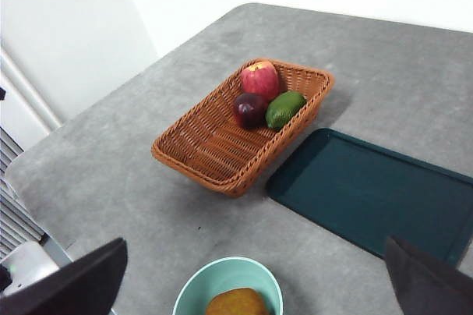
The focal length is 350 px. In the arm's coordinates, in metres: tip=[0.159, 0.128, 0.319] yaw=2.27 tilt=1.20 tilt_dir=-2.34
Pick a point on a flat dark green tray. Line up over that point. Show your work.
Flat dark green tray: pixel (374, 192)
Going straight down, the gripper lands: below the image
Gap right in the image ≈ 0.093 m
Gap up in the image ≈ 0.258 m
Image right, in the arm's axes = (cos(yaw), sin(yaw)) = (cos(2.27), sin(2.27)) = (-0.644, 0.765)
Image up, in the arm's axes = (-sin(yaw), cos(yaw)) = (-0.765, -0.644)
Move = gap right · image right + gap up · image up = 0.093 · (-0.644, 0.765) + 0.258 · (-0.765, -0.644) = (-0.257, -0.095) m
Goal = tip + move = (0.159, 0.128) + (-0.257, -0.095) = (-0.098, 0.033) m
Length of the move = √((-0.257)² + (-0.095)²) = 0.274 m
Lined up before the move (within 0.02 m)? 0.274 ≥ 0.02, so no
